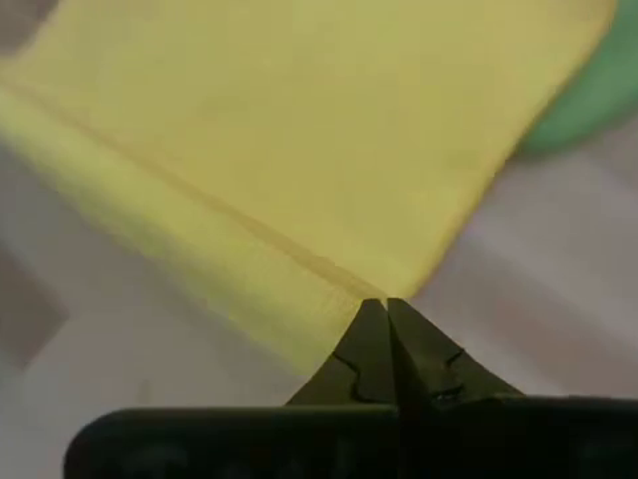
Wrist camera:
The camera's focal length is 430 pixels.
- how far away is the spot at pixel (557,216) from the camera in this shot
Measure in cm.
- 22.0 cm
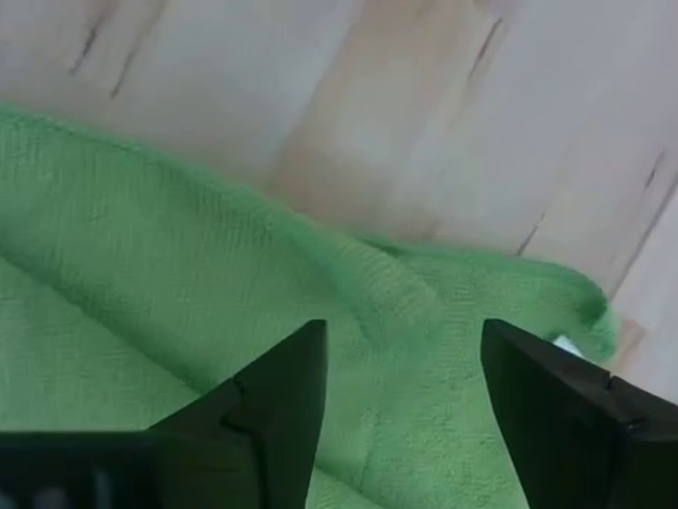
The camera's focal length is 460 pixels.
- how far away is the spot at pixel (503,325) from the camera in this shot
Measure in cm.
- 9.8 cm
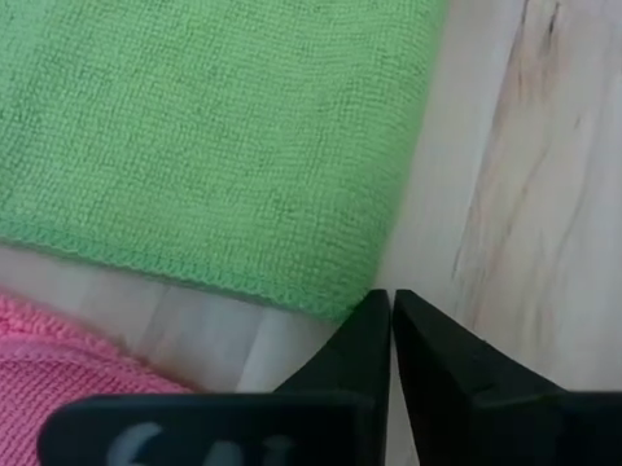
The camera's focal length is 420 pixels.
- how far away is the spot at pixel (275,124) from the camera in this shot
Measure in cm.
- 12.7 cm
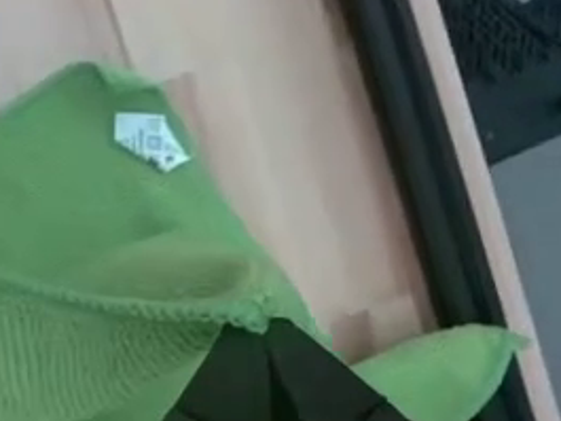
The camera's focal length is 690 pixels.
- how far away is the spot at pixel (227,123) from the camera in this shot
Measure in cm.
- 28.6 cm
